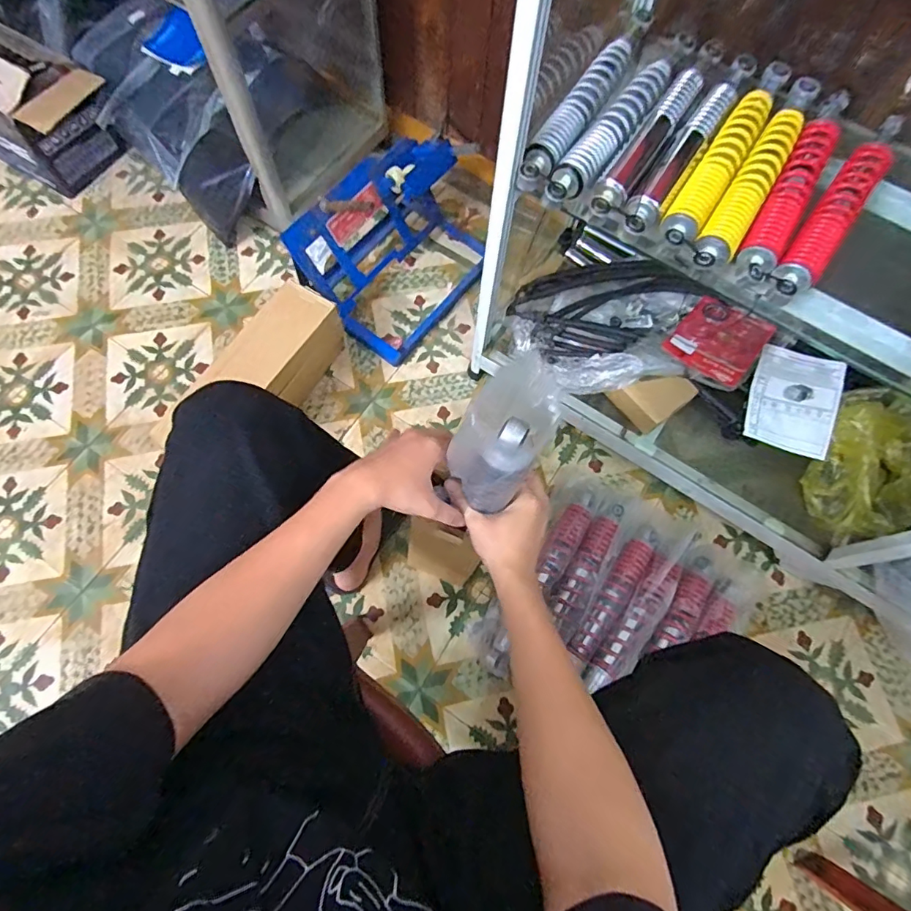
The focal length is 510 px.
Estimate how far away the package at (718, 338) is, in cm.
91.5
